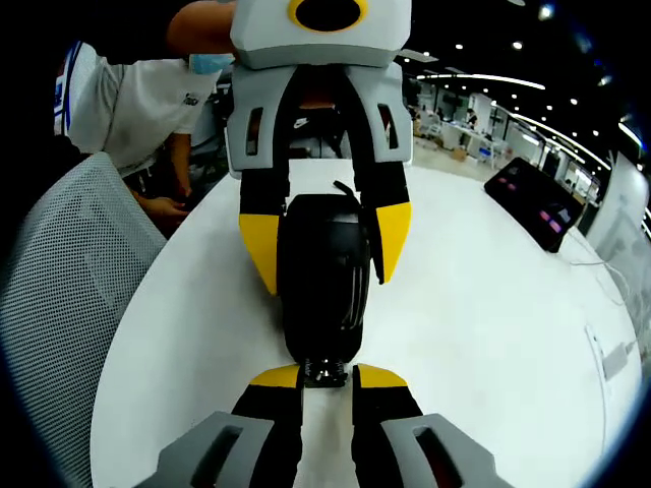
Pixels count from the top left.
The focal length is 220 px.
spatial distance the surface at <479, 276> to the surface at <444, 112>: 525.0 centimetres
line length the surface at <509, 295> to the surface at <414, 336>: 13.2 centimetres
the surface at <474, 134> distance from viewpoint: 291.4 centimetres
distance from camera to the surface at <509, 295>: 16.8 centimetres
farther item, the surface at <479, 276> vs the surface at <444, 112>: the surface at <444, 112>
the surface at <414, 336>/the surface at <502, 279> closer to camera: the surface at <414, 336>
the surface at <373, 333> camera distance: 15.3 centimetres
